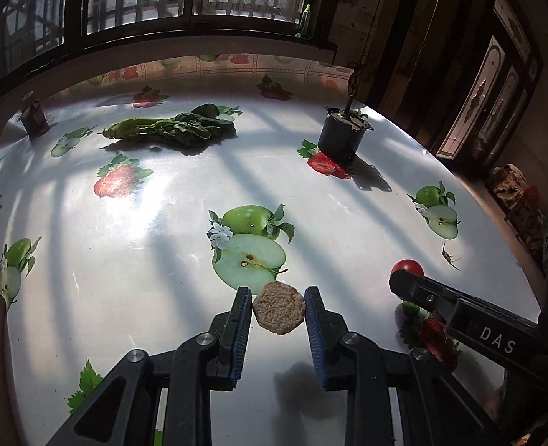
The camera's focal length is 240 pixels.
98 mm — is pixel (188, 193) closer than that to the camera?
no
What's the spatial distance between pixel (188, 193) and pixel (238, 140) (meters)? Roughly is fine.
It comes to 0.12 m.
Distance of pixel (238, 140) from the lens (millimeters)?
Roughly 305 mm.
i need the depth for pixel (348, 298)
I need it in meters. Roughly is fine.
Maybe 0.18 m.
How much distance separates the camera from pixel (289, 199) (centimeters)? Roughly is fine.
Close to 24 cm.
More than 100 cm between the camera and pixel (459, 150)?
yes
